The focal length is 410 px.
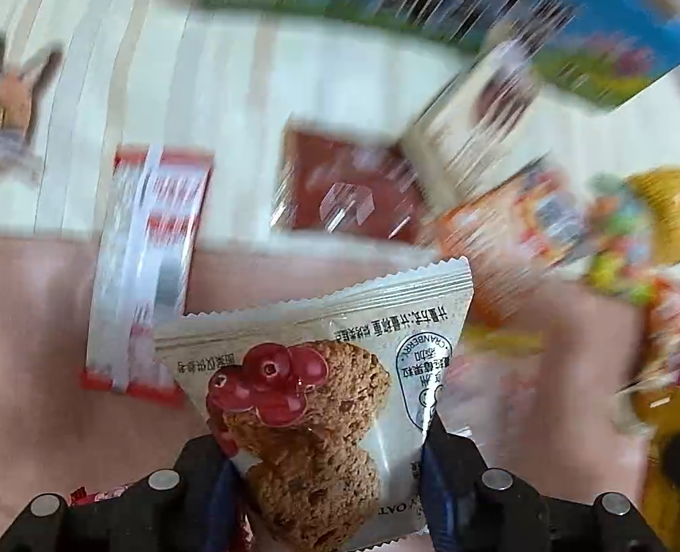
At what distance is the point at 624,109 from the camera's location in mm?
348

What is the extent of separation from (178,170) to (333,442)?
0.714 feet

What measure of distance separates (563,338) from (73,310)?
0.365m

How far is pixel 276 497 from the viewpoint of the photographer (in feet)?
0.284

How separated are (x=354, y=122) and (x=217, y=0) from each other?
0.142m

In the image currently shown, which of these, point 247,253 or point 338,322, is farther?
point 247,253

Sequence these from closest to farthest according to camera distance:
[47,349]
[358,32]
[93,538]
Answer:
[93,538] → [47,349] → [358,32]

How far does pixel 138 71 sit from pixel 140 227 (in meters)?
0.116

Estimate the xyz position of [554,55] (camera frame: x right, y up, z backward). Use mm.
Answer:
(186, 191, -287)

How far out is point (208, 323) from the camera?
8.4 cm

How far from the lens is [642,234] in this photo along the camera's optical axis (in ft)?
1.044

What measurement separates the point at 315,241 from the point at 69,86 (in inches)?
8.60

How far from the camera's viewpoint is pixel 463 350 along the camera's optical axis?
282 millimetres

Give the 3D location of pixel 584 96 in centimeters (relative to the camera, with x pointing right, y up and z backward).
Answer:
(24.1, 17.8, -33.1)

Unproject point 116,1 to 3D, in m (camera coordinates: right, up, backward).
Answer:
(-0.174, 0.221, -0.240)

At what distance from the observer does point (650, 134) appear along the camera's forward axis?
36.0 centimetres

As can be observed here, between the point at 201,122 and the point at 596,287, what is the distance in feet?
1.110

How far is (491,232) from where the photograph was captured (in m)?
0.290

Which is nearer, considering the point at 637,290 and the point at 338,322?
the point at 338,322

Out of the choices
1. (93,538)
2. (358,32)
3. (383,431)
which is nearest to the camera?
(93,538)

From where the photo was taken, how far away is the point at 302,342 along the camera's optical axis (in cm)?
8.6

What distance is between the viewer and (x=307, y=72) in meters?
0.267

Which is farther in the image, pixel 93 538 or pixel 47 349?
pixel 47 349
